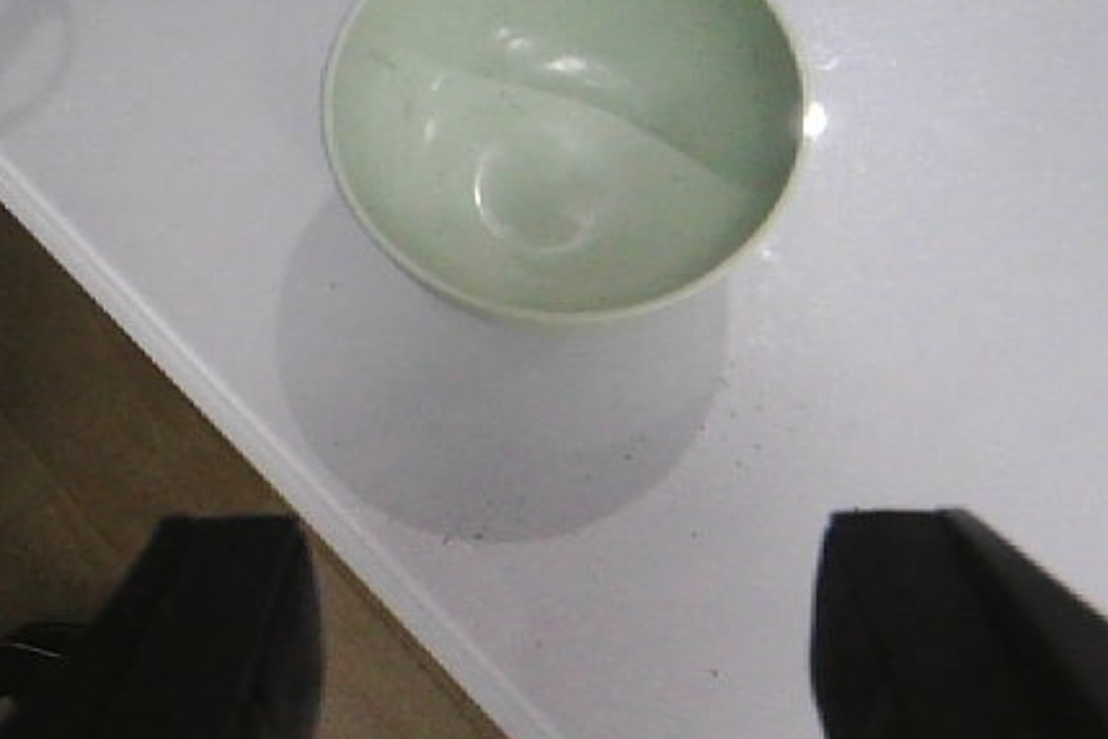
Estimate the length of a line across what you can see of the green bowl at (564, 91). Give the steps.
Real size ≈ 12.7 cm
Opposite edges: (326, 112), (801, 112)
Size in pixels = 801 − 326 = 475 px
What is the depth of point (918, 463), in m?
0.370
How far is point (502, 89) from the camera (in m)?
0.392
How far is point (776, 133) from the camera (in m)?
0.349
